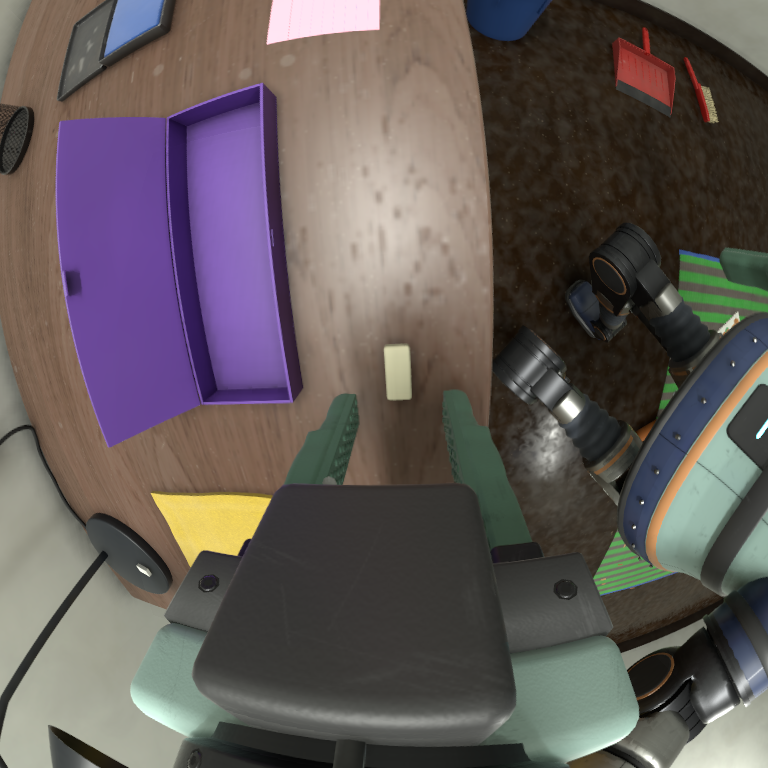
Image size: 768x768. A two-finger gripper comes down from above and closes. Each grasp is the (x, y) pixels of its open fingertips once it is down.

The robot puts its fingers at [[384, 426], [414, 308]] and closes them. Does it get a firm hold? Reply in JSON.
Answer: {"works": true}

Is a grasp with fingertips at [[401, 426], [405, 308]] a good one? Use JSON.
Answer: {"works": true}

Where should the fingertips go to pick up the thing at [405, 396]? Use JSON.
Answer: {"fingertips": [[368, 372], [428, 368]]}

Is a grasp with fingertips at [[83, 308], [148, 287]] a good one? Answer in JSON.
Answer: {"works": true}

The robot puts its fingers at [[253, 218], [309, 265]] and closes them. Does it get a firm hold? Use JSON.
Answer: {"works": false, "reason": "off_balance"}

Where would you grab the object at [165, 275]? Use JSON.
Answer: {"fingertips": [[245, 247], [319, 234]]}

